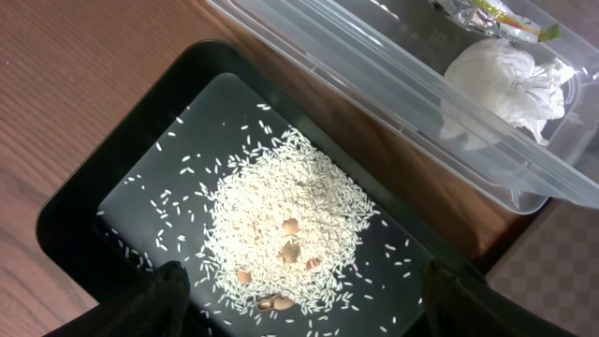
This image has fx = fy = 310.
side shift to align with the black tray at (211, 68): 2.7 inches left.
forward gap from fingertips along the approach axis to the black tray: 6.7 inches.
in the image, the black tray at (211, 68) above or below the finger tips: Above.
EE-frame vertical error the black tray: 1.6 inches up.
